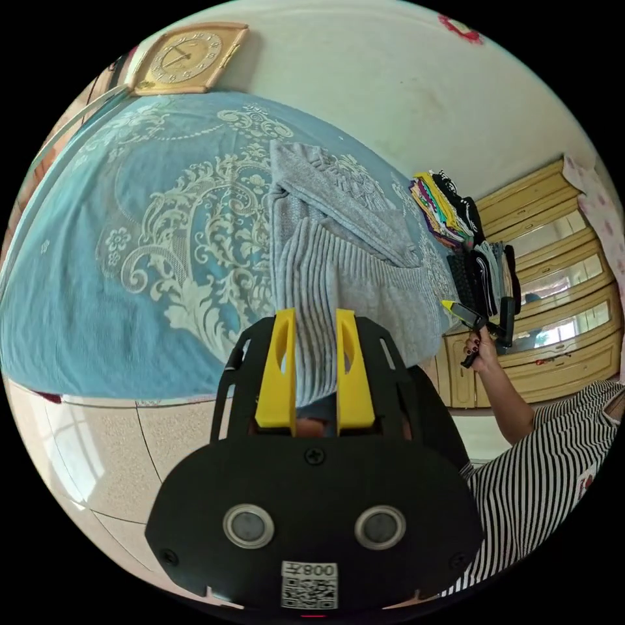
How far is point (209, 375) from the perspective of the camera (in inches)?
6.43

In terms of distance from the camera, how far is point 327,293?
23.8cm

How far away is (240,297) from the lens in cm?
19.6

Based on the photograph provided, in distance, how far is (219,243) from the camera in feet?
0.651

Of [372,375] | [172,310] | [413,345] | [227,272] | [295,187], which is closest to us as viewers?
[372,375]

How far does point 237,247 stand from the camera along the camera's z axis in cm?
21.1

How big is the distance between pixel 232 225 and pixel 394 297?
298 mm

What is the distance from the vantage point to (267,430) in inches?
2.38

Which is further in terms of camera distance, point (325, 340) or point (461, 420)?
point (461, 420)

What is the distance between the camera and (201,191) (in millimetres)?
197

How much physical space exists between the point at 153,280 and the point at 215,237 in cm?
9.1

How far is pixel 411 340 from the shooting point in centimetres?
32.5

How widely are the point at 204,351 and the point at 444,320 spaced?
63.7 cm

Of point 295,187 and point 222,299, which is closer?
point 222,299

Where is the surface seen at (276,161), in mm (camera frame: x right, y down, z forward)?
(-73, -290, 265)

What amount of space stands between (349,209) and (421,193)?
2.282 feet

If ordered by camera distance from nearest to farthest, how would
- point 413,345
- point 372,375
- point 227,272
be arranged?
point 372,375 < point 227,272 < point 413,345

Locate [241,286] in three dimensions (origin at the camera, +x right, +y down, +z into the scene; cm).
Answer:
(-8.6, -3.5, 20.2)

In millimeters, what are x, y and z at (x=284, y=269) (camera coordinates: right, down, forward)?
(-37, -56, 215)

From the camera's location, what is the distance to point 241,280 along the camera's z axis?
0.204 metres

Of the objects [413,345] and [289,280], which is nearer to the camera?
[289,280]

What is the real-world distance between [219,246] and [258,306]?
91 millimetres

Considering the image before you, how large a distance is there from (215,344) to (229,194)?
0.217m
